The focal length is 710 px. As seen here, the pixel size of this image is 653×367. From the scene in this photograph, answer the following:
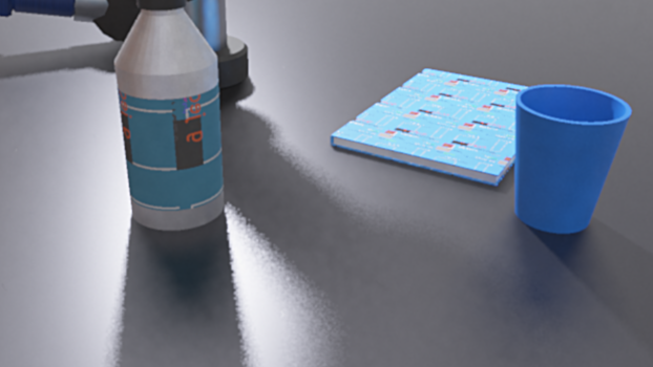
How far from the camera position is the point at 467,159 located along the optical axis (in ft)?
1.839

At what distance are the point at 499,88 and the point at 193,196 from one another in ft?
1.217

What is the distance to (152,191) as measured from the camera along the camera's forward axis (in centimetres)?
46.1

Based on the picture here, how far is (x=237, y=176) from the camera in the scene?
54.6 cm

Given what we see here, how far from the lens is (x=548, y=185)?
46.5cm

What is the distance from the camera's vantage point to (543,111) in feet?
1.641

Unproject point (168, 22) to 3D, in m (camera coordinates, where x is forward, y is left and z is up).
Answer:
(0.428, 0.096, 0.098)

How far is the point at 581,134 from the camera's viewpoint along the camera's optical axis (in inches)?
17.27

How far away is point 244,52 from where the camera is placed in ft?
2.383

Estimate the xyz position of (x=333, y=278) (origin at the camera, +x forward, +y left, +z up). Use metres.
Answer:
(0.429, -0.004, -0.057)

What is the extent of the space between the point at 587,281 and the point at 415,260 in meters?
0.103

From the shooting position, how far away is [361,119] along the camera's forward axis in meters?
0.632

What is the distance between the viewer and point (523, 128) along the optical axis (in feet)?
1.517

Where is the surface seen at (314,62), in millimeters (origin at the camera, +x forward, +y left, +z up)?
(806, 14, 138)
